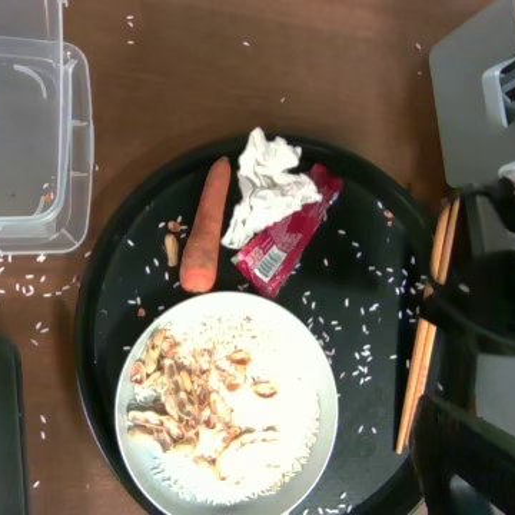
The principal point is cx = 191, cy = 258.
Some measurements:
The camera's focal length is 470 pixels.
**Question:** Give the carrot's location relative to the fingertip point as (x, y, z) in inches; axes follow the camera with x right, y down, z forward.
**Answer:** (0.5, -1.7, 11.4)

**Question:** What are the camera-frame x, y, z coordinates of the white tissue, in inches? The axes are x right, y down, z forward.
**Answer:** (3.0, -2.3, 16.1)

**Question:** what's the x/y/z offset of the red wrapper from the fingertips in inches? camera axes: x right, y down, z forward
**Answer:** (2.7, -1.3, 12.6)

